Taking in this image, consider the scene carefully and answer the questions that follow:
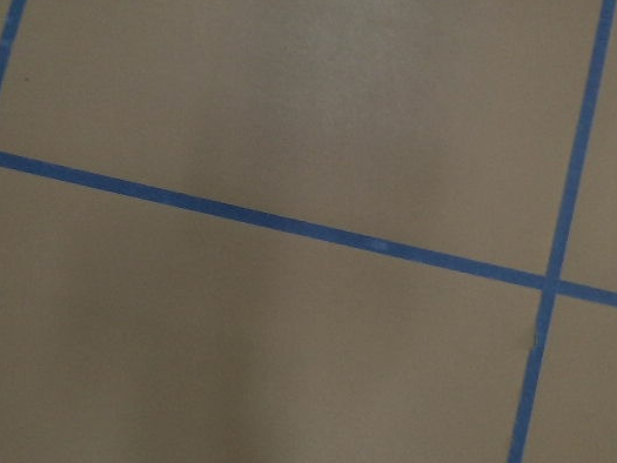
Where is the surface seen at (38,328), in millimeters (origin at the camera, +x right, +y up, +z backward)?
(-178, -64, -352)

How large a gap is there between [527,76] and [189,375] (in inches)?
12.15

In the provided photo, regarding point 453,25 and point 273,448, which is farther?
point 453,25

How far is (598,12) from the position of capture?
39.2cm

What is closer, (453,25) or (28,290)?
(28,290)

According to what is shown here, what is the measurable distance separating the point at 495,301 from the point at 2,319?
0.328 metres

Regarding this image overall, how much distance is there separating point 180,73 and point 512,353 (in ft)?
0.968

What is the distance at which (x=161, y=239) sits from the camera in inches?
14.22

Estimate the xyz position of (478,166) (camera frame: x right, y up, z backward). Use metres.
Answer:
(0.117, 0.045, -0.377)

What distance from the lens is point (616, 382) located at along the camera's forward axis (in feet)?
1.215

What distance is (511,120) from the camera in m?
0.381

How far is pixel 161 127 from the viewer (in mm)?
368

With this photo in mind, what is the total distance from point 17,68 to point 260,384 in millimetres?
269

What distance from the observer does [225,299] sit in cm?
36.0

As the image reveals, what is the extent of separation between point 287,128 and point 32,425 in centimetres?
25.8

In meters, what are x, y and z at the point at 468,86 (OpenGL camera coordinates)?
(0.111, 0.101, -0.382)

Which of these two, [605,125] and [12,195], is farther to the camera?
[605,125]

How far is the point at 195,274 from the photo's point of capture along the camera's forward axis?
0.360 meters

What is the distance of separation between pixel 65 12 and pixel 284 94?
0.526ft

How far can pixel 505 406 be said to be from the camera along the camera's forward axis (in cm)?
36.5

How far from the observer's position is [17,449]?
13.57 inches
